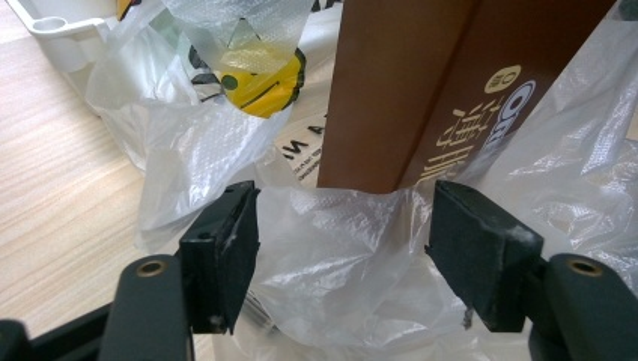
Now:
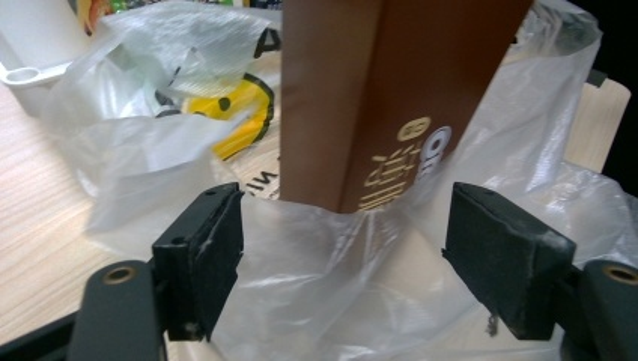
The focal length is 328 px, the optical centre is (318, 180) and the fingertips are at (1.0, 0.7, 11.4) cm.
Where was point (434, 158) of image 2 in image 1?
[509, 119]
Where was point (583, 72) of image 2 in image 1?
out of view
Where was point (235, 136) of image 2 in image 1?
[264, 102]
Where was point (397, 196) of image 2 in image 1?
[462, 161]
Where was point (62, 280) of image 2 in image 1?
[91, 241]
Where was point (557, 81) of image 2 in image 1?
[626, 54]
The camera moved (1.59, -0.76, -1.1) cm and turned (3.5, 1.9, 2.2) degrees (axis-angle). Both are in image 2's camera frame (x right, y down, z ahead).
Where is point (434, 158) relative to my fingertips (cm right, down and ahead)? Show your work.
In image 1: (509, 119)
Lens distortion: small
Without the rotation = (509, 119) rotated by (-3.5, -1.9, -2.2) degrees = (491, 134)
Shift in x = 491 - 434 = 57 px
Pixels from centre = 491 - 318 = 173 px
Depth = (focal length * move right - pixels from centre * move ahead) / shift = (328 * 1.59 - 173 * (-1.1)) / 57 = (521.52 - (-190.3)) / 57 = 711.82 / 57 = 12.5 cm
Right of the camera = (x - centre x) * depth / focal length = (434 - 318) * 12.5 / 328 = 4.4 cm
Down from the camera = (y - centre y) * depth / focal length = (158 - 180) * 12.5 / 328 = -0.8 cm
Offset = (right, down, depth) - fingertips = (4.4, -0.8, 12.5) - (1.0, 0.7, 11.4) = (3.4, -1.5, 1.1) cm
Between the fingers? no
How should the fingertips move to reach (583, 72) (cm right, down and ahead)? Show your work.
In image 1: out of view, so can't triangulate
Depth: about 20.0 cm
Right of the camera: about 16.3 cm
Down from the camera: about -6.7 cm
Offset = (right, down, depth) - fingertips = (16.3, -6.7, 20.0) - (1.0, 0.7, 11.4) = (15.3, -7.4, 8.6) cm
Between the fingers? no
